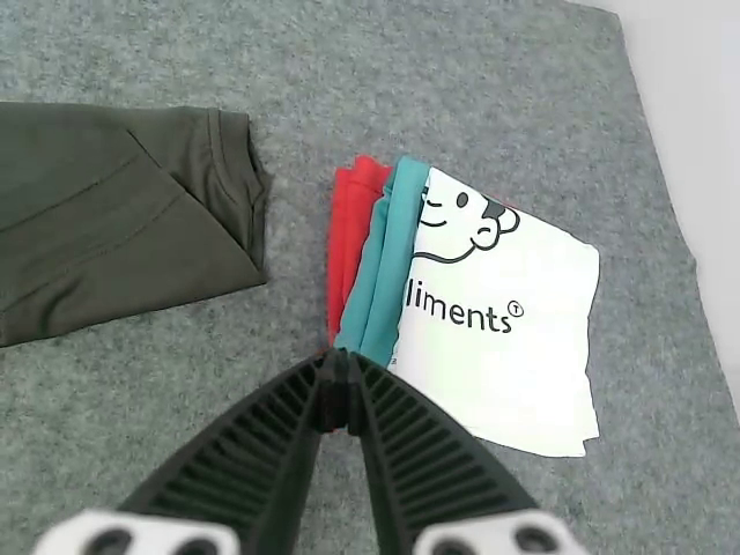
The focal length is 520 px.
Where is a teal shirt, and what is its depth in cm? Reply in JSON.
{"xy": [368, 328], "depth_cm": 31.9}
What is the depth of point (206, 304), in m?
0.317
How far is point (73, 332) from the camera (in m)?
0.286
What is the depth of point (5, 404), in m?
0.264
